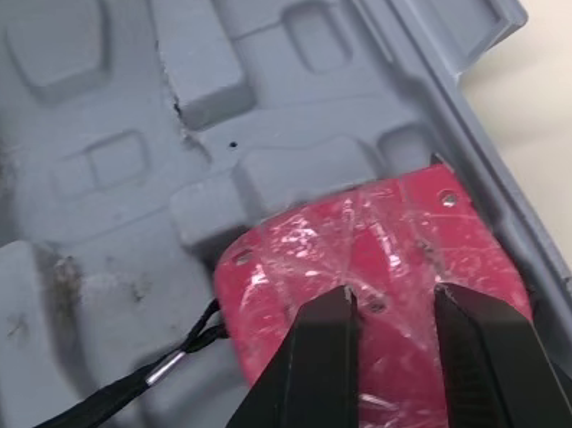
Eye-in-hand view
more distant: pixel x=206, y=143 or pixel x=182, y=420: pixel x=206, y=143
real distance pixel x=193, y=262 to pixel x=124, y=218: 0.021 m
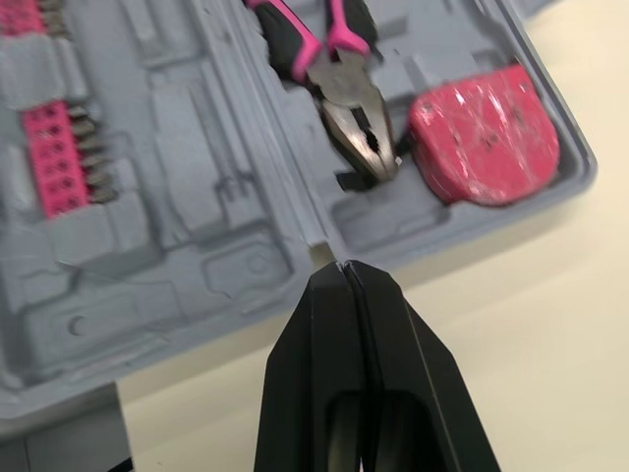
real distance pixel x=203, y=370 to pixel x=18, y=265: 0.079 m
